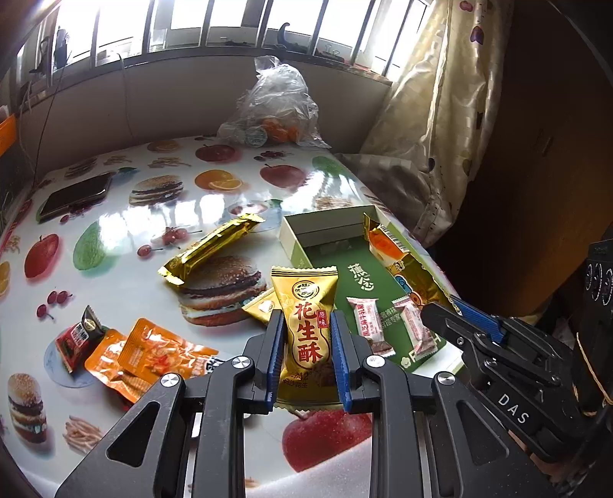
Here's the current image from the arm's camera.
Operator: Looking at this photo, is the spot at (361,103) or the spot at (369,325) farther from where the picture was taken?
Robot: spot at (361,103)
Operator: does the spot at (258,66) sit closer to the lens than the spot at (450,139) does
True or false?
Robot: true
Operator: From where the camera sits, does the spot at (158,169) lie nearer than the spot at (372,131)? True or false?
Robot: true
